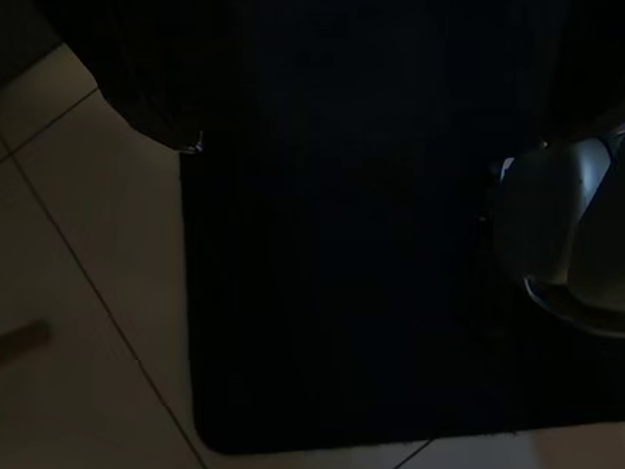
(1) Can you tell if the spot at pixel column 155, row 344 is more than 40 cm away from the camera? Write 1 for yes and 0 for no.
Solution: 1
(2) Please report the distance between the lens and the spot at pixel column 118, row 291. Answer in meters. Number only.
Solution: 0.717
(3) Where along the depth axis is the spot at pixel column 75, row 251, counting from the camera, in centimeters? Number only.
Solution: 74.1
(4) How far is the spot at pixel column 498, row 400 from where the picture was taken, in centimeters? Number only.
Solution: 61.2
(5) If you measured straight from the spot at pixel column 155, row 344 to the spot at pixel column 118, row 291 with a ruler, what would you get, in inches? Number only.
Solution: 3.3
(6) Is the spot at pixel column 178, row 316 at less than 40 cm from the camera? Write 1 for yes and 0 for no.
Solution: 0
